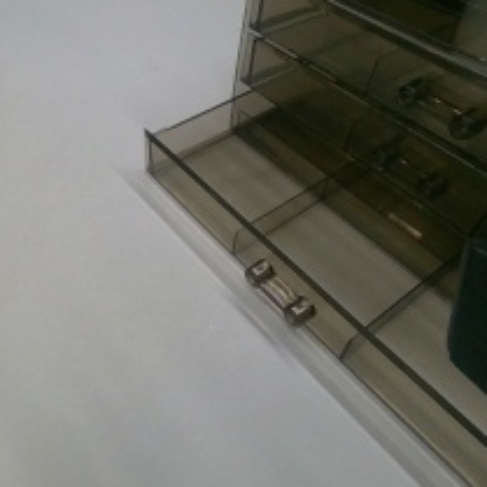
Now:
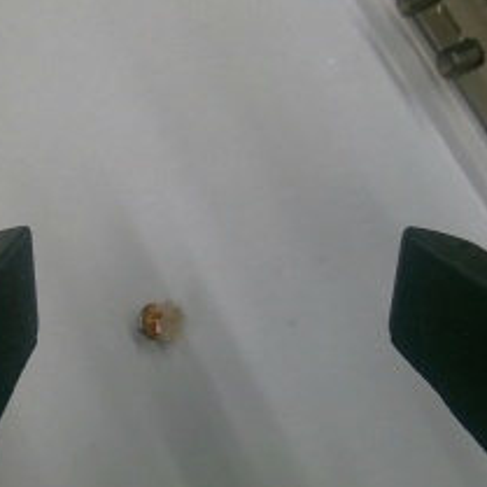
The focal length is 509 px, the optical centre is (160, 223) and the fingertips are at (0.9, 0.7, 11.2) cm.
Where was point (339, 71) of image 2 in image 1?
[218, 333]
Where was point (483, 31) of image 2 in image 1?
[307, 293]
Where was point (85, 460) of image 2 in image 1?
out of view
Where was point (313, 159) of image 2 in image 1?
[212, 407]
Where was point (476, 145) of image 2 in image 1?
[336, 373]
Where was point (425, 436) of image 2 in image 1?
out of view
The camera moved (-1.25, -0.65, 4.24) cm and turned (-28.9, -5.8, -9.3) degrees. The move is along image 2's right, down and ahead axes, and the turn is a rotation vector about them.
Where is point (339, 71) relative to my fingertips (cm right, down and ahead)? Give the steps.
Same point in image 1: (218, 333)
Lens distortion: small
Corrected for the turn = (218, 333) rotated by (28.9, 5.8, 9.3) degrees = (276, 84)
Shift in x = 276 - 339 = -63 px
Pixels from centre = 276 - 160 = 116 px
Depth = (focal length * move right - pixels from centre * move ahead) / shift = (509 * (-1.25) - 116 * 4.24) / (-63) = (-636.25 - 491.84) / (-63) = -1128.09 / (-63) = 17.9 cm
Right of the camera = (x - centre x) * depth / focal length = (339 - 160) * 17.9 / 509 = 6.3 cm
Down from the camera = (y - centre y) * depth / focal length = (71 - 223) * 17.9 / 509 = -5.3 cm
Offset = (right, down, depth) - fingertips = (6.3, -5.3, 17.9) - (0.9, 0.7, 11.2) = (5.4, -6.0, 6.7) cm
Between the fingers? no
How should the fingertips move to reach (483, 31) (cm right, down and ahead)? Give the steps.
Same point in image 1: (307, 293)
Lens distortion: small
Corrected for the turn = (307, 293) rotated by (28.9, 5.8, 9.3) degrees = (382, 56)
Shift in x = 382 - 483 = -101 px
Pixels from centre = 382 - 160 = 222 px
Depth = (focal length * move right - pixels from centre * move ahead) / shift = (509 * (-1.25) - 222 * 4.24) / (-101) = (-636.25 - 941.28) / (-101) = -1577.53 / (-101) = 15.6 cm
Right of the camera: about 10.0 cm
Down from the camera: about -6.0 cm
Offset = (right, down, depth) - fingertips = (10.0, -6.0, 15.6) - (0.9, 0.7, 11.2) = (9.1, -6.7, 4.4) cm
Between the fingers? no
